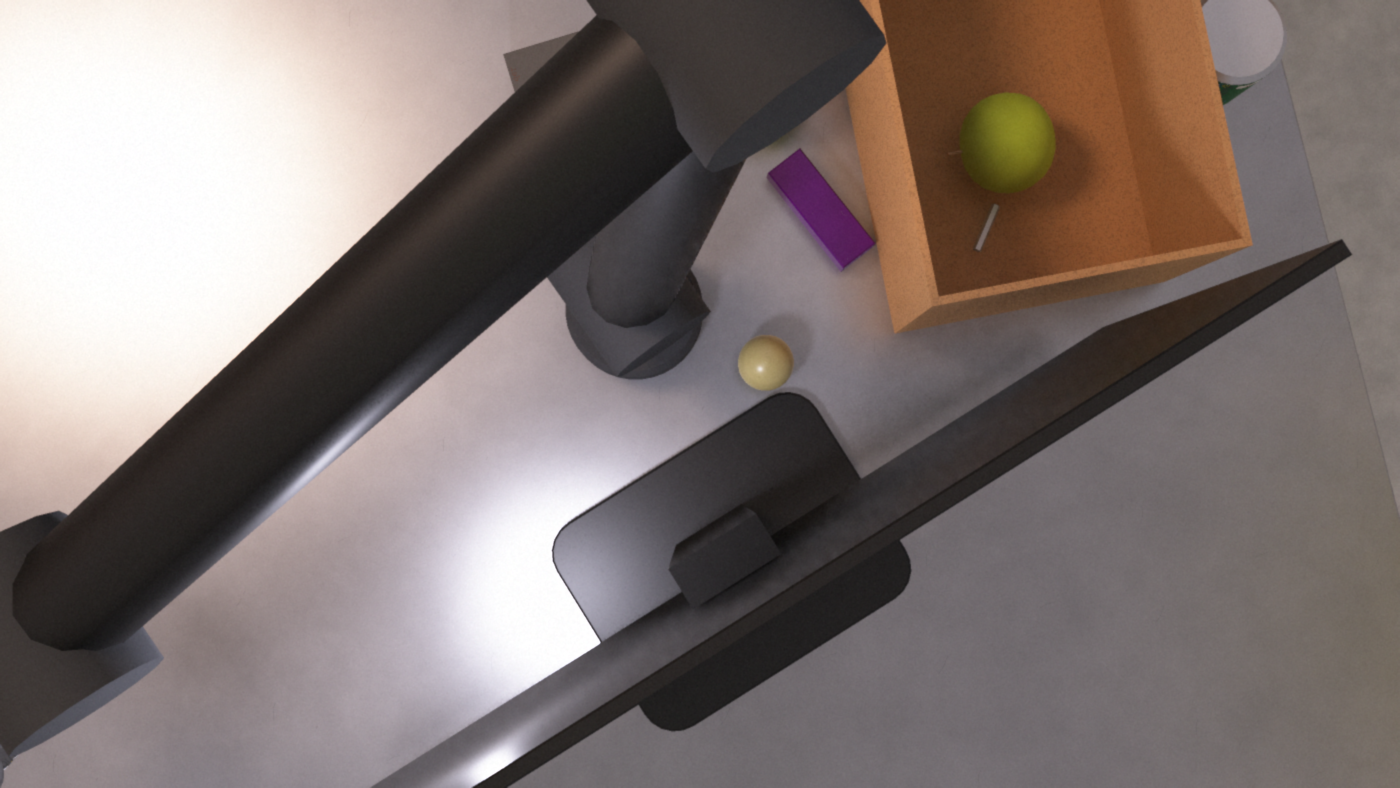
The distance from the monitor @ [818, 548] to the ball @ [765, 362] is 34 cm.
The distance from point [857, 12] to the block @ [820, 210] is 58 cm.
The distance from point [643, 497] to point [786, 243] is 21 cm.
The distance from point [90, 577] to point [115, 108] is 58 cm.
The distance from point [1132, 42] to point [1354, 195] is 104 cm.
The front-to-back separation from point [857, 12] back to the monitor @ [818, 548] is 23 cm.
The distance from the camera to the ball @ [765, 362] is 102 cm.
